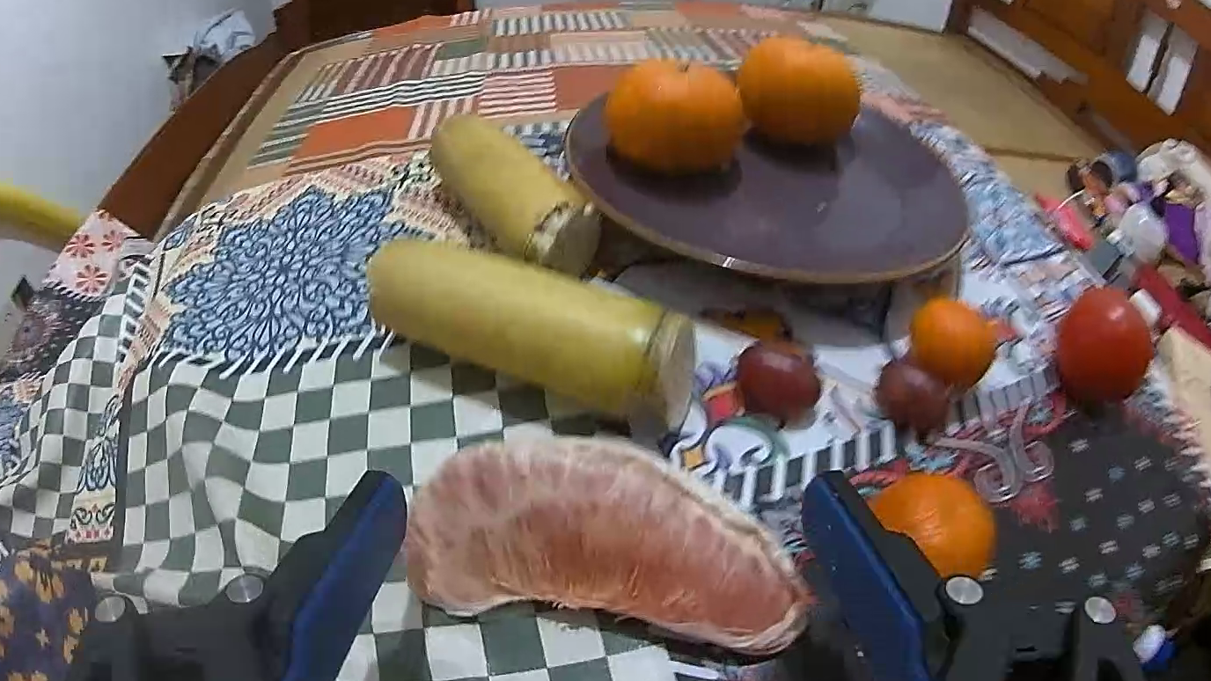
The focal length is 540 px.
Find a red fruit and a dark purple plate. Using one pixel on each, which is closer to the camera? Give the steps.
Red fruit: at (778, 379), depth ~ 15.8 cm
Dark purple plate: at (866, 208), depth ~ 22.7 cm
Depths: 15.8 < 22.7
Answer: red fruit
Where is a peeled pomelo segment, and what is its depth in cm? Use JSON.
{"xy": [577, 523], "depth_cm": 12.3}
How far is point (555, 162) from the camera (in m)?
0.272
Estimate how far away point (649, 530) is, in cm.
12.0
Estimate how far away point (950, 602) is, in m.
0.063
